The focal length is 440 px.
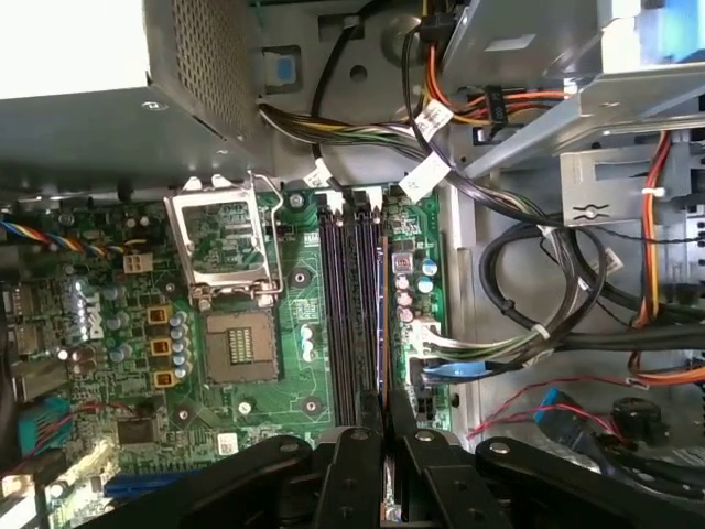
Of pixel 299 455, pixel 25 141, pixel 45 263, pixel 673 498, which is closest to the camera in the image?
pixel 299 455

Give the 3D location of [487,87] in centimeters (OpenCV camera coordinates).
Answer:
(6.9, -9.3, 22.2)

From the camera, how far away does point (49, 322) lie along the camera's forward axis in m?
0.25

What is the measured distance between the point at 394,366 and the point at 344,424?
4.5 cm

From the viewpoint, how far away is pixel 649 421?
22.5 cm

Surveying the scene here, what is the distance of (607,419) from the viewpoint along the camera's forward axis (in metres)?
0.26

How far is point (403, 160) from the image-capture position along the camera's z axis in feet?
0.82

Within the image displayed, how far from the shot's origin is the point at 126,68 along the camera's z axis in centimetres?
10.2

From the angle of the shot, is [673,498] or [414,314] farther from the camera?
[414,314]

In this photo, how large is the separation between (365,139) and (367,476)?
18.7cm

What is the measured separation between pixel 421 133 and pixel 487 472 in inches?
6.12

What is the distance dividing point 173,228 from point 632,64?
205 millimetres

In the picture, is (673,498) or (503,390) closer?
(673,498)

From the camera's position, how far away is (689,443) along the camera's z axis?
24.6cm

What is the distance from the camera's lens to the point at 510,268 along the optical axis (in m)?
0.26

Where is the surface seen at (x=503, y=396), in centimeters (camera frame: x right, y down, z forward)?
(9.2, 7.7, 26.4)

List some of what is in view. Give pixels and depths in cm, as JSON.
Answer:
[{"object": "green motherboard", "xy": [259, 376], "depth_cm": 25.1}, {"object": "open CPU socket", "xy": [238, 341], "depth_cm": 25.0}]

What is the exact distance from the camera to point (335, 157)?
25.1 cm
